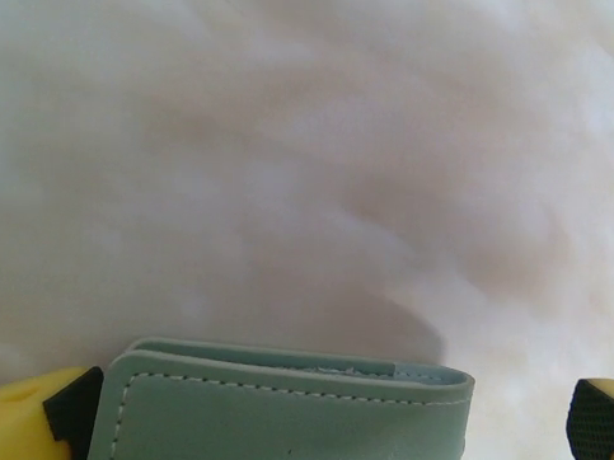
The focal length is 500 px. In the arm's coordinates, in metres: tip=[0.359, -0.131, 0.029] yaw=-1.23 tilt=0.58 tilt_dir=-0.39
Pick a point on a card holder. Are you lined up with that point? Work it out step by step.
Card holder: at (210, 430)
Spot straight below the gripper: (340, 400)
Gap right in the picture ~ -0.024 m
Gap up in the picture ~ 0.000 m
Picture right, in the arm's axes = (cos(yaw), sin(yaw)) = (cos(-1.23), sin(-1.23)) = (0.334, -0.942)
Picture up, in the arm's axes = (-sin(yaw), cos(yaw)) = (0.942, 0.334)
Move = gap right * picture right + gap up * picture up = -0.024 * (0.334, -0.942) + 0.000 * (0.942, 0.334) = (-0.008, 0.023) m
New position = tip + move = (0.359, -0.131) + (-0.008, 0.023) = (0.351, -0.108) m
Length of the move = sqrt((-0.008)**2 + 0.023**2) = 0.024 m
Lined up (within 0.02 m)? 0.024 >= 0.02, so no
